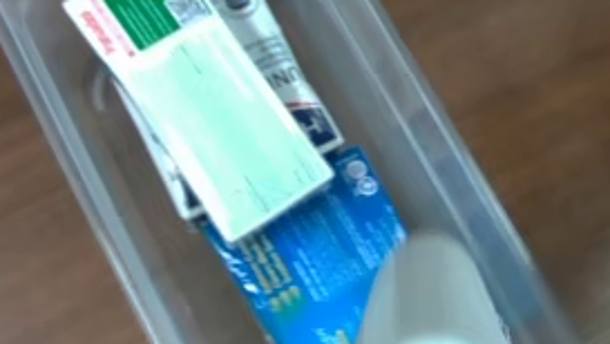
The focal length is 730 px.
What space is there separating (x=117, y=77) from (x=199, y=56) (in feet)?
0.110

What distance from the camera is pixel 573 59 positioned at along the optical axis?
398 mm

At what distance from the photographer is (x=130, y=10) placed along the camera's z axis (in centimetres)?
31.9

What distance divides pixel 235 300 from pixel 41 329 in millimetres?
86

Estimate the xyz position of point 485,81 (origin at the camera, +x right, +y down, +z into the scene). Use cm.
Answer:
(10.0, -5.0, 39.2)

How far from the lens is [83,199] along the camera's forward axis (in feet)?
0.932

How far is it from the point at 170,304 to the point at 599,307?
21.5cm

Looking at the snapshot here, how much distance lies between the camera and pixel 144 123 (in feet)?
1.111

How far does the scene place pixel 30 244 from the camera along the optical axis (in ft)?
1.193

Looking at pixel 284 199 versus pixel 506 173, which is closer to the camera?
pixel 284 199

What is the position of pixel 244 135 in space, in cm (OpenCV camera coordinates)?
(-2.3, -1.5, 30.7)

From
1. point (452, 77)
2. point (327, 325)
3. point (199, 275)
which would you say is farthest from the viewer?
point (452, 77)

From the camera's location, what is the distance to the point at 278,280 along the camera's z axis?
320 millimetres

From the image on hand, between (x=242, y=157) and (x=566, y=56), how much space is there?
8.10 inches

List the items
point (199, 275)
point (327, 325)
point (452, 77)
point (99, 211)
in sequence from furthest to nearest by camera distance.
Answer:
point (452, 77) → point (199, 275) → point (327, 325) → point (99, 211)

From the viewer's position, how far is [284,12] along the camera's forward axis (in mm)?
384

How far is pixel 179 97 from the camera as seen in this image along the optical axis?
1.019ft

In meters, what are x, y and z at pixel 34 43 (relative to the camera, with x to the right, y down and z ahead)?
(-0.100, -0.049, 0.299)

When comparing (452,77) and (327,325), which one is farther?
(452,77)

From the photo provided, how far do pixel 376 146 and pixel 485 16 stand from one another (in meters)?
0.106

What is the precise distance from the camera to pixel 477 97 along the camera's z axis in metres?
0.389

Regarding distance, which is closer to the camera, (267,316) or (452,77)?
(267,316)

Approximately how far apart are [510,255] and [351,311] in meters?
0.079
